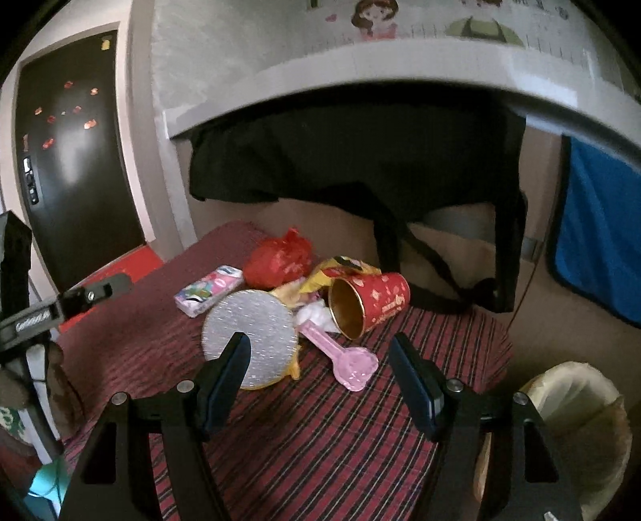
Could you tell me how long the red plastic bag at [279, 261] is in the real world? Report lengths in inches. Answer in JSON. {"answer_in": 4.1}
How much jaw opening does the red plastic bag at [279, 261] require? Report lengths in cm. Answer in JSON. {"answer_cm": 6.6}
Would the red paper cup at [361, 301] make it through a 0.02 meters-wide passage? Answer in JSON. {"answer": false}
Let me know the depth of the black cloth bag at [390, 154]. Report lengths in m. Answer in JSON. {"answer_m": 0.251}
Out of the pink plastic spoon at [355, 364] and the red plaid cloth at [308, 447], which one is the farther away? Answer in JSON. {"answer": "pink plastic spoon"}
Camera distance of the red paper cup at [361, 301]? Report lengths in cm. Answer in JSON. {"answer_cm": 24.4}
